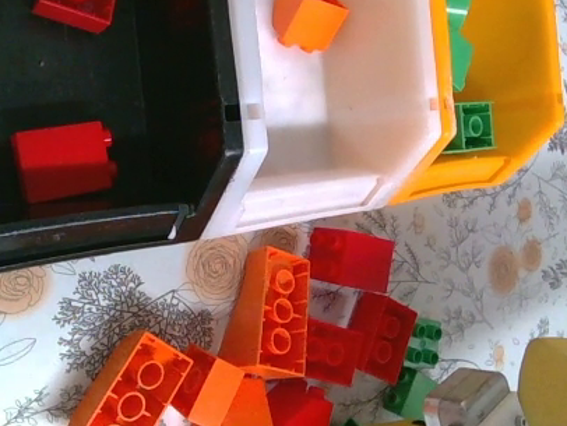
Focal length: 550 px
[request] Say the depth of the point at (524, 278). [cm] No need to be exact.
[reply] About 47cm
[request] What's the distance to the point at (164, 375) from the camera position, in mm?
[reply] About 269mm
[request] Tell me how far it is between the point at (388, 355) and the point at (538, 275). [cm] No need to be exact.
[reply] About 21cm
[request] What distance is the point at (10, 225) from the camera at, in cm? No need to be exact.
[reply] About 20cm
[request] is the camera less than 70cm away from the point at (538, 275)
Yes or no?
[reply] Yes
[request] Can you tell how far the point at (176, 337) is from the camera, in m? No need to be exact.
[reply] About 0.29m
